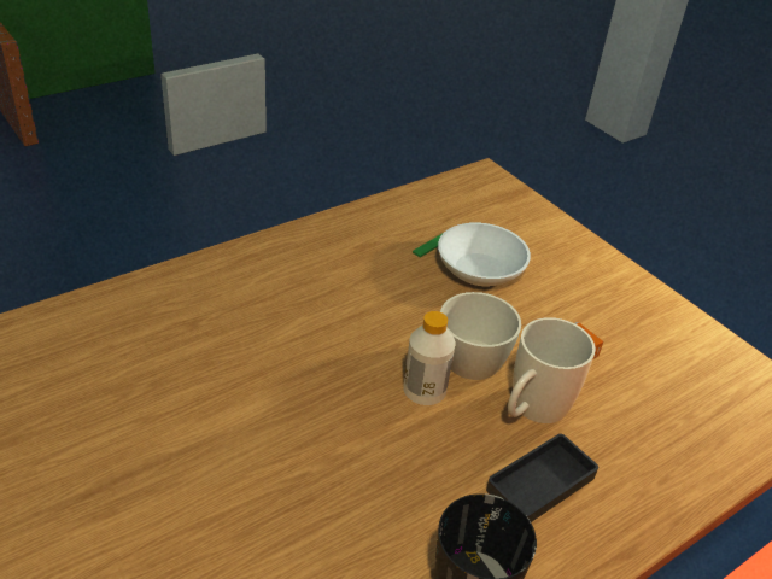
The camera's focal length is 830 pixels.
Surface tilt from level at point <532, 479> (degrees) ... 0
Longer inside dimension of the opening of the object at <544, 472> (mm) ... 121
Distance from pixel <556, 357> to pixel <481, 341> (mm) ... 120
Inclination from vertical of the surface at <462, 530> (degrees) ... 4
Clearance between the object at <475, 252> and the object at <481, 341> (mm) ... 81
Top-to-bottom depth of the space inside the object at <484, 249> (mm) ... 38
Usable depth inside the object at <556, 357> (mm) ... 102
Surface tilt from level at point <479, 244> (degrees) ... 45
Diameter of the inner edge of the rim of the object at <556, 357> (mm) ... 86
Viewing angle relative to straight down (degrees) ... 50
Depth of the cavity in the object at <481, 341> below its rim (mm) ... 73
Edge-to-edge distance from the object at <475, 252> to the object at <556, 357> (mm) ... 166
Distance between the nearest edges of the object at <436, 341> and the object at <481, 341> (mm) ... 8
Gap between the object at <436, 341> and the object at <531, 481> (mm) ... 136
